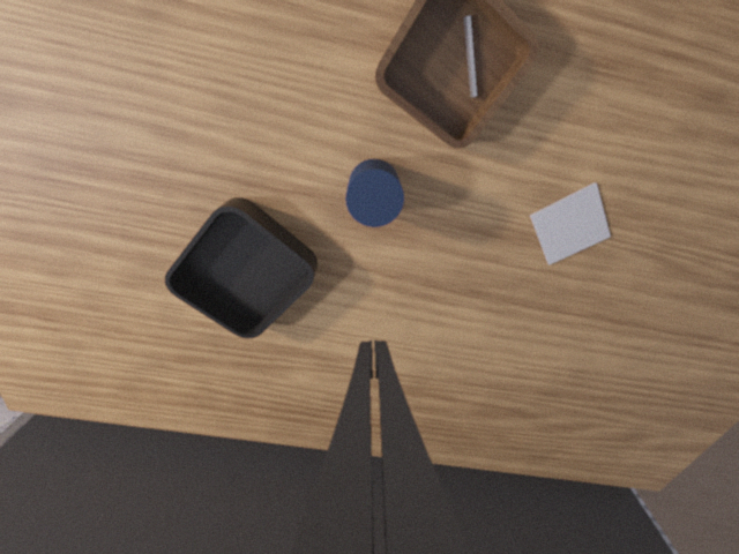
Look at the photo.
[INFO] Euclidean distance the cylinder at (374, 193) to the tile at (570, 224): 226 mm.
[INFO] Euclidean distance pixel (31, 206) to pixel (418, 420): 556 mm.
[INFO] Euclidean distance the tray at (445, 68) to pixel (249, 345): 389 mm.
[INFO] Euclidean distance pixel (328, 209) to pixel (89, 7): 252 mm.
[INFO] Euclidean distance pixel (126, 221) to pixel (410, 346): 366 mm.
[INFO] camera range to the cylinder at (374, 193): 294 mm.
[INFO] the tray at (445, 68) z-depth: 292 mm.
